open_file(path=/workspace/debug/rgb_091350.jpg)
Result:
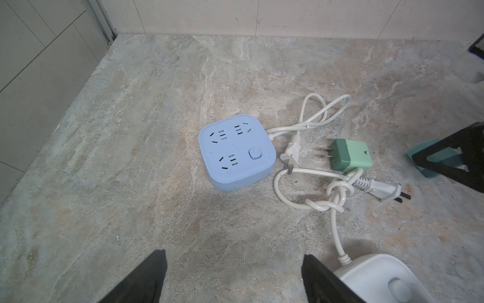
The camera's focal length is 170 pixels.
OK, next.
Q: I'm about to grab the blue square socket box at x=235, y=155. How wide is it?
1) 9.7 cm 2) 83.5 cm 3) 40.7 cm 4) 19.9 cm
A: 1)
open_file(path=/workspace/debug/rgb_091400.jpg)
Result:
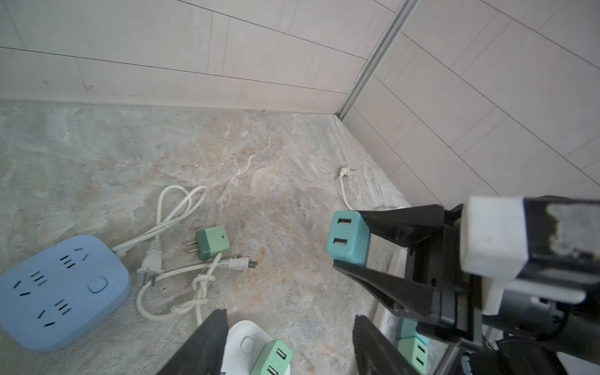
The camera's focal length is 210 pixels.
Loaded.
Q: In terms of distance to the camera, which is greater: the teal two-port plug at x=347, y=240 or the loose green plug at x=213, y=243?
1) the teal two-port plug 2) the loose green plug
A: 2)
